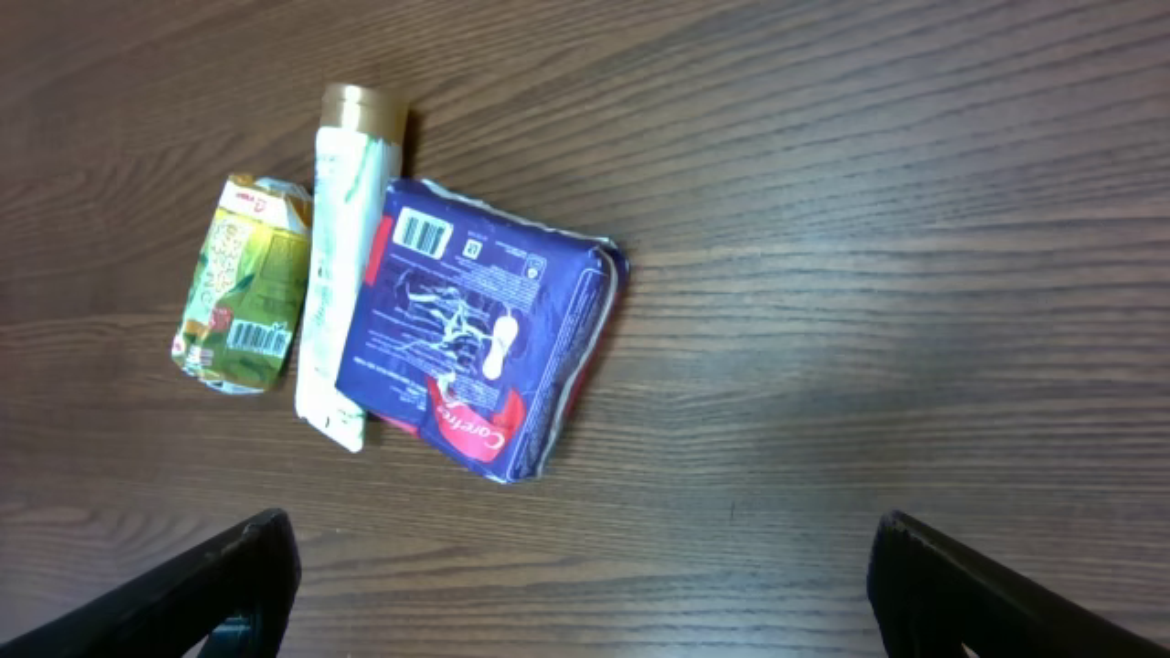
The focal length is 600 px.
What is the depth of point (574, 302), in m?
0.28
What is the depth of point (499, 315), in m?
0.29
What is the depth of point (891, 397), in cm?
27.2
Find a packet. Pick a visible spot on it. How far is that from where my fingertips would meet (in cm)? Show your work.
Where the fingertips would meet: at (578, 544), depth ≈ 9.5 cm
Packet: at (242, 311), depth ≈ 36.6 cm
Forward = object depth - fingertip depth = 36.6 - 9.5 = 27.1 cm
Right of the fingertips ≈ -20.9 cm
Down from the fingertips ≈ -4.4 cm
Total distance = √(forward² + right² + down²) = √(27.1² + (-20.9)² + (-4.4)²) = 34.5 cm
